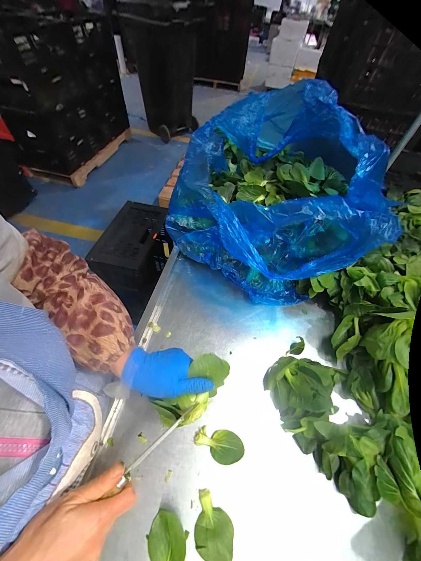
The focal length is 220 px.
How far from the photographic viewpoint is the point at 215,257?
1.636 feet

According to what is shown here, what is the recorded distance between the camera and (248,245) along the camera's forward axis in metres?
0.380

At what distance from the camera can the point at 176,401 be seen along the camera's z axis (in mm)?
299

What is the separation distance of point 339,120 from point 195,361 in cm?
56.1

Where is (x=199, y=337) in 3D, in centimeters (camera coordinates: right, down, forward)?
(-2.3, 11.8, 45.2)

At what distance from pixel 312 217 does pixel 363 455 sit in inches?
14.10

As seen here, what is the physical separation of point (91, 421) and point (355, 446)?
377mm

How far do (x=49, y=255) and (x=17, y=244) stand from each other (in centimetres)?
4.2

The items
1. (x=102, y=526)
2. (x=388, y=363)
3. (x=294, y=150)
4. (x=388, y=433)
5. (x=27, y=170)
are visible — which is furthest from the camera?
(x=27, y=170)

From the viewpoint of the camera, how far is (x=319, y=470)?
34.1 cm

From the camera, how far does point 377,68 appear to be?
0.926 m

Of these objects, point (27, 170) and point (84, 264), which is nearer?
point (84, 264)

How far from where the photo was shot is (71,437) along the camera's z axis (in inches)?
10.30

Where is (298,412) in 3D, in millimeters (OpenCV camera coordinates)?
(147, 222, 364)

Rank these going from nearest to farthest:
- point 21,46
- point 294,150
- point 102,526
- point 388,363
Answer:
point 102,526, point 388,363, point 294,150, point 21,46

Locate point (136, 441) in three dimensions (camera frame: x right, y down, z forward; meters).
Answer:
(-0.117, 0.257, 0.347)

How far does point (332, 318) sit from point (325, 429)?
0.809 ft

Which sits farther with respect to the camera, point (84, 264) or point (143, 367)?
point (84, 264)

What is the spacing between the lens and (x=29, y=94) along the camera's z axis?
1.359 metres

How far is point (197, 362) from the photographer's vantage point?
0.984ft

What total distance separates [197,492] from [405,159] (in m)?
1.418

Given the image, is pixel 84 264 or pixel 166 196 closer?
pixel 84 264

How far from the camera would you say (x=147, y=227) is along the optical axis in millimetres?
986
